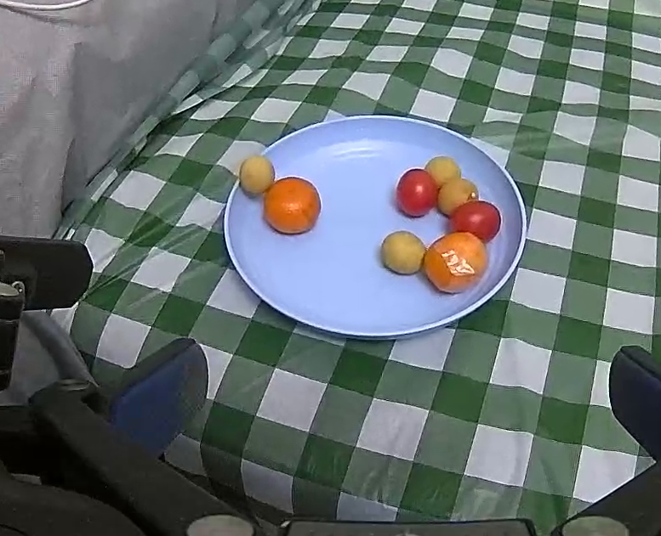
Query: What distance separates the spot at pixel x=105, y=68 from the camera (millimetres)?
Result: 440
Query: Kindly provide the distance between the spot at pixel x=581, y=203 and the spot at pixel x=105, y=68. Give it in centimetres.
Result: 36.7
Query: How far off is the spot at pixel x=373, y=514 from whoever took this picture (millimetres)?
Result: 323
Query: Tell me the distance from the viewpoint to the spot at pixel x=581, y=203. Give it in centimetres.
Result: 44.0
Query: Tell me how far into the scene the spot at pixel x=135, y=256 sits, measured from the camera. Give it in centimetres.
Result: 43.2
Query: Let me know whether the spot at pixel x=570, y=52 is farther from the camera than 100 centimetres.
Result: No.
